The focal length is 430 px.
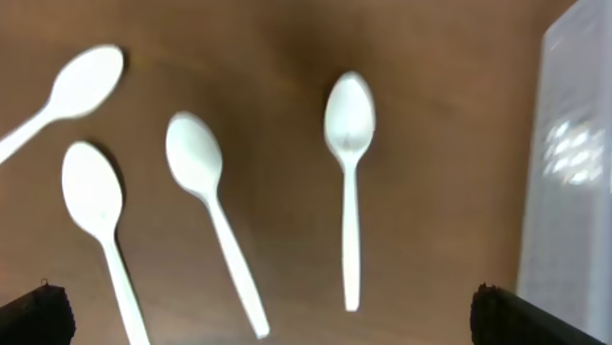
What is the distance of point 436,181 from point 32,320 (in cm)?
30.0

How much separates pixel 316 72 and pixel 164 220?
163 millimetres

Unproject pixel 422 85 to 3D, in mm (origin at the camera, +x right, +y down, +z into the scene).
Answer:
(92, -70, 351)

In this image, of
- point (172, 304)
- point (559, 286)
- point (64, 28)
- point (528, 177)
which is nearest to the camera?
point (559, 286)

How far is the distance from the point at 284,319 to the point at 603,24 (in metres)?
0.29

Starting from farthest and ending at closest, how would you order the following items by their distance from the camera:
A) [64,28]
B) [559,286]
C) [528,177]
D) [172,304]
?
1. [528,177]
2. [64,28]
3. [172,304]
4. [559,286]

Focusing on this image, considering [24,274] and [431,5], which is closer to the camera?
[24,274]

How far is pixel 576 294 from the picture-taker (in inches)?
10.07

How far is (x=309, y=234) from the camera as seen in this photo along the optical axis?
31.4cm

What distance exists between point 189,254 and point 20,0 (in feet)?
0.80

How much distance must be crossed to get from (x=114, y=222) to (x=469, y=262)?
25.8 centimetres

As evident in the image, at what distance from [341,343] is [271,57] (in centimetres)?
21.8

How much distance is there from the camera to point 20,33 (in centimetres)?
31.1

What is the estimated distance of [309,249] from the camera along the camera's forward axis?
31.2 centimetres

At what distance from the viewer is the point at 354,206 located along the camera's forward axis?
0.32m

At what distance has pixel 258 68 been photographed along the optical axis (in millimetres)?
334

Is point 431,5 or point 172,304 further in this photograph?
point 431,5

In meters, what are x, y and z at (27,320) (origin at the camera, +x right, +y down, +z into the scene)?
(-0.052, 0.028, 0.076)

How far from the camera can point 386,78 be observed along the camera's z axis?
0.35 meters

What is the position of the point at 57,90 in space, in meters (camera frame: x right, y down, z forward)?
(-0.184, -0.060, 0.299)

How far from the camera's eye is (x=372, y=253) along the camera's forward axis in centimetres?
31.8

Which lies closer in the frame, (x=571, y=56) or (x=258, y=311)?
(x=258, y=311)

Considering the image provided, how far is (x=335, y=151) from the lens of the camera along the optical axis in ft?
1.06
